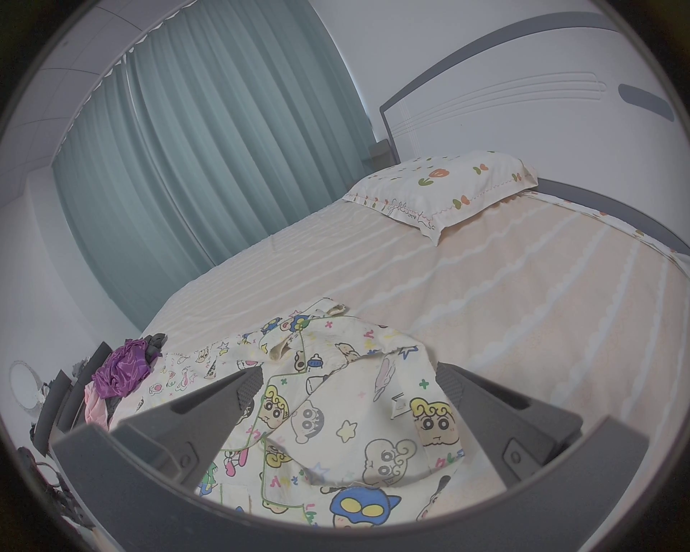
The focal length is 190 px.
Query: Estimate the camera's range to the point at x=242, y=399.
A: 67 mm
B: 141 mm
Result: A
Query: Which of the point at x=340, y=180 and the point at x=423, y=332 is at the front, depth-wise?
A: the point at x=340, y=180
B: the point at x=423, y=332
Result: B
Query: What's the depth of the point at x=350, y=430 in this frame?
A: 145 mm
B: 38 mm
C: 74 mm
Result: A
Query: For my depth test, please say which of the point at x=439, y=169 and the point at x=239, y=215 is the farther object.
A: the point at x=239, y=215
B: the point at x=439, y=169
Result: A
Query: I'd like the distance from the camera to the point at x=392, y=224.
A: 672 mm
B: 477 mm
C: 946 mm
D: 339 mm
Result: B
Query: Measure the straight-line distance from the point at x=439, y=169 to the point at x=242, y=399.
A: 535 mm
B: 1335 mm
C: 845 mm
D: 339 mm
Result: A
